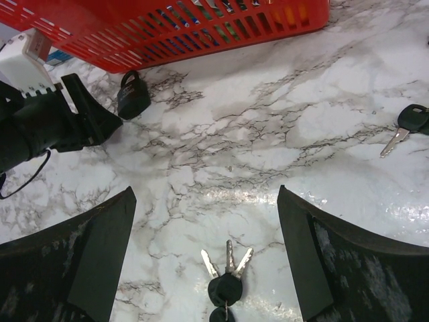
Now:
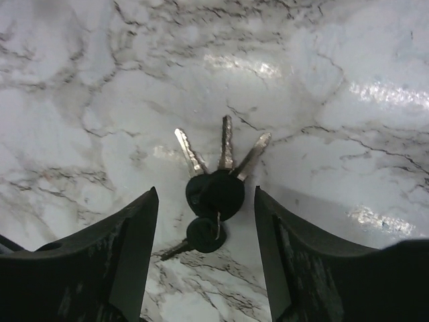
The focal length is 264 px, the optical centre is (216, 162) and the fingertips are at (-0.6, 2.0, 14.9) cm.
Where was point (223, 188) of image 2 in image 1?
[228, 283]
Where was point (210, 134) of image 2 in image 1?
[221, 251]
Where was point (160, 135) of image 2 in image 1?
[193, 254]
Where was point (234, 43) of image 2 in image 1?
[229, 201]
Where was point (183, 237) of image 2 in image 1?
out of view
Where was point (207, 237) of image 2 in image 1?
[221, 321]
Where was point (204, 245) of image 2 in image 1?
out of view
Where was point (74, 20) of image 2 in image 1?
[149, 194]
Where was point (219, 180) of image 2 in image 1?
[226, 279]
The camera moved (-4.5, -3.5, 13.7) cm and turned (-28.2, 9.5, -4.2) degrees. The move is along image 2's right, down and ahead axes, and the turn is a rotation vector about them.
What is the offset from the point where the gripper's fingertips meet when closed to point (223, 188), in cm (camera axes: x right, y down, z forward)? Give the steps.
Match in image 1: (228, 283)
Lens distortion: small
With the camera's turn undone = (228, 283) rotated by (28.2, -9.5, 4.2) degrees = (181, 145)
Disparity in y = 145 − 188 = -43 px
Pixels from centre = 145 − 162 = -17 px
Depth = (focal length × move down − pixels from centre × move ahead) / disparity = (264 × (-3.5) − (-17) × 13.7) / (-43) = (-924 − (-232.9)) / (-43) = -691.1 / (-43) = 16.1 cm
Right of the camera = (x − centre x) × depth / focal length = (223 − 216) × 16.1 / 264 = 0.4 cm
Down from the camera = (y − centre y) × depth / focal length = (188 − 162) × 16.1 / 264 = 1.6 cm
From the fingertips = (right, down, depth) − fingertips = (0.4, 1.6, 16.1) − (-0.6, 2.0, 14.9) = (1.0, -0.4, 1.2) cm
If I closed now, would that point be between the fingertips? maybe
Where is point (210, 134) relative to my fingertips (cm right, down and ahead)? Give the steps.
Match in image 1: (221, 251)
Lens distortion: small
With the camera's turn undone = (221, 251) rotated by (28.2, -9.5, 4.2) degrees = (175, 116)
Disparity in x = 175 − 210 = -35 px
Pixels from centre = 175 − 216 = -41 px
Depth = (focal length × move right − pixels from centre × move ahead) / disparity = (264 × (-4.5) − (-41) × 13.7) / (-35) = (-1188 − (-561.7)) / (-35) = -626.3 / (-35) = 17.9 cm
Right of the camera = (x − centre x) × depth / focal length = (210 − 216) × 17.9 / 264 = -0.4 cm
Down from the camera = (y − centre y) × depth / focal length = (134 − 162) × 17.9 / 264 = -1.9 cm
From the fingertips = (right, down, depth) − fingertips = (-0.4, -1.9, 17.9) − (-0.6, 2.0, 14.9) = (0.2, -3.9, 3.0) cm
If I closed now, would that point be between the fingertips? no
